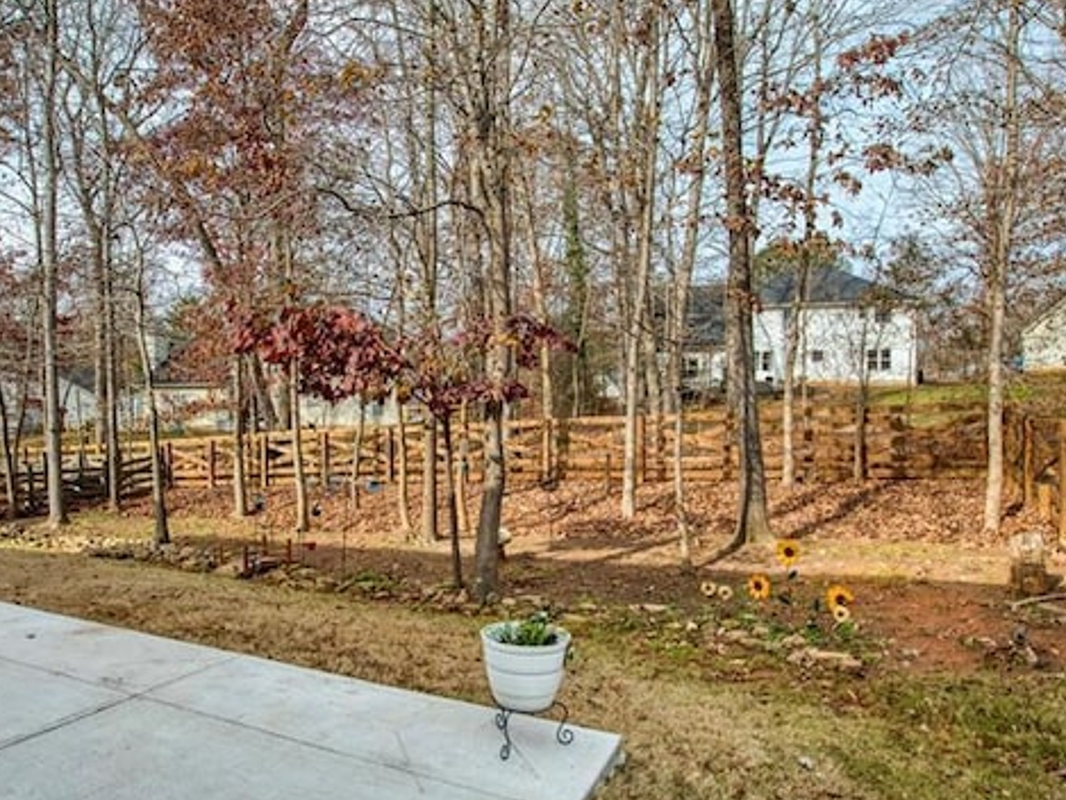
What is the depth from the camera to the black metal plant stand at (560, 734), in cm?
330.7
